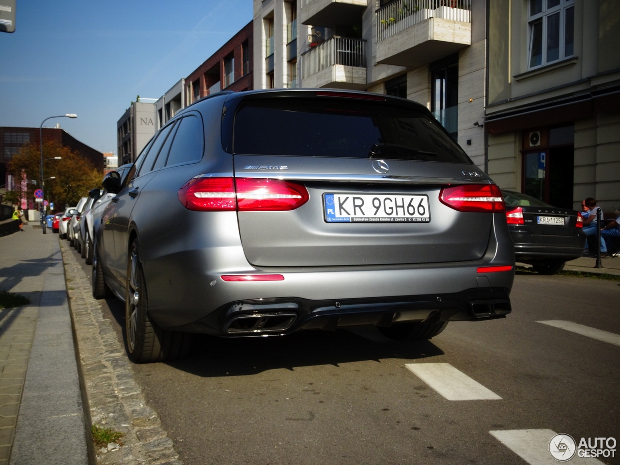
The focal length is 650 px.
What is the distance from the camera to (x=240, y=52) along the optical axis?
42094mm

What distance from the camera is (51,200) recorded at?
72.1 meters

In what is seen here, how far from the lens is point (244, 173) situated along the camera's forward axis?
3.47 meters

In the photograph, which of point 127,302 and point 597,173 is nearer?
point 127,302

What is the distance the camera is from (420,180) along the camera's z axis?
12.2 feet

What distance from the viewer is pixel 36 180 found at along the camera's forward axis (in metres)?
70.1

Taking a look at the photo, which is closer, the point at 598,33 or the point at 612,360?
the point at 612,360

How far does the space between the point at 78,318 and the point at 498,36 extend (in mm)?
16536

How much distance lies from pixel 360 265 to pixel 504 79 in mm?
16901

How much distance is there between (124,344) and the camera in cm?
501

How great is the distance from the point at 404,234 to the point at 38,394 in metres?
2.27

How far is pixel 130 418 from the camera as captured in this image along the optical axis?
10.7 ft

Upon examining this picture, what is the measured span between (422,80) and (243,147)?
2026cm

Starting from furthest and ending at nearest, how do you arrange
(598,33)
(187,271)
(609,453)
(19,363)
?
(598,33) > (19,363) > (187,271) > (609,453)

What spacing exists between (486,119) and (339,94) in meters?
16.4

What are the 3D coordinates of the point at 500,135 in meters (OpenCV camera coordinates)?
(5.64, -2.86, 19.14)

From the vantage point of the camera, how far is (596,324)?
6.01m

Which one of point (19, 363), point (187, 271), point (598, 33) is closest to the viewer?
point (187, 271)

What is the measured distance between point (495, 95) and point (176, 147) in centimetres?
1636

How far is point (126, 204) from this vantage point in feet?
17.0

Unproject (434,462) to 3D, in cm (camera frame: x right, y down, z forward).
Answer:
(52, 97, 272)

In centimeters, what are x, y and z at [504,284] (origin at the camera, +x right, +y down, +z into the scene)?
(118, 31, 392)

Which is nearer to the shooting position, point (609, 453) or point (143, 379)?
point (609, 453)
